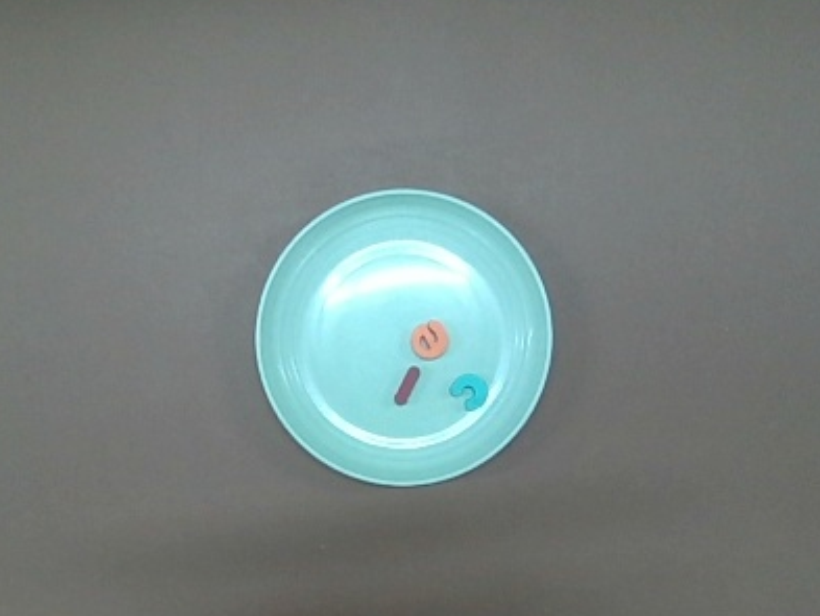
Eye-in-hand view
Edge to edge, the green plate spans 20 centimeters.
